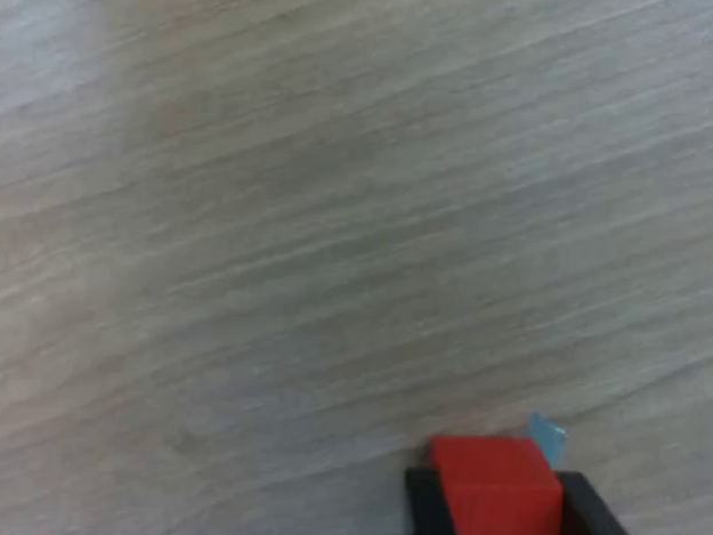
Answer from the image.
Find the distance between the point at 90,479 and the camera. In inches, please. Just the number.
=> 7.0
Find the distance between the point at 552,310 and the camera. In inches, please. Just the number.
=> 6.6
Find the distance between the point at 385,338 and the camera. In inches, please. Just the number.
=> 6.7
Find the distance between the point at 224,211 and the camera. In inches, please. Just the number.
=> 6.5
Find the distance between the point at 682,382 and the camera. In inches, please. Just the number.
=> 6.7
Find the distance between the point at 207,456 and the camera. In inches, please. Just the number.
=> 7.0
How far away does the point at 316,167 sit from the point where this was shot (inches)? Just the number.
=> 6.4
